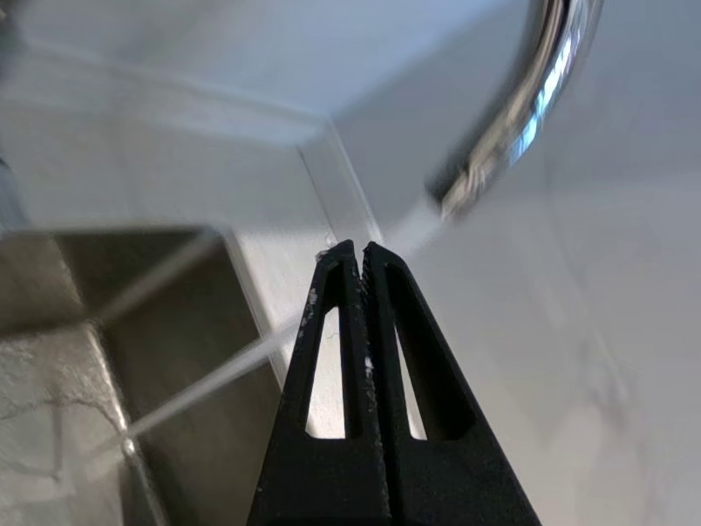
Where along the depth axis is pixel <580, 503>, counting from the camera?
A: 308 millimeters
B: 558 millimeters
C: 1013 millimeters
Answer: B
Where along the depth axis is pixel <297, 131>, counting from the camera?
A: 643 millimeters
B: 333 millimeters
Answer: A
Where along the depth axis is pixel <694, 40>, counting from the camera?
A: 791 millimeters
B: 483 millimeters
Answer: B
Where along the depth axis is pixel <332, 474>, counting from the camera?
A: 152 millimeters
B: 77 millimeters
C: 585 millimeters
D: 298 millimeters
Answer: B
Where along the depth axis is pixel <648, 335>, counting from the camera?
A: 2301 millimeters
B: 519 millimeters
C: 1093 millimeters
D: 246 millimeters
Answer: B
Where along the depth axis is pixel <151, 206>, counting from the camera?
A: 468 millimeters
B: 117 millimeters
C: 234 millimeters
Answer: A
does pixel <539, 280> sit further than 200 millimeters away from the lens
A: Yes
B: No
Answer: A
what is distance between pixel <694, 40> and pixel <151, 206>
A: 464 millimeters
B: 743 millimeters
Answer: A
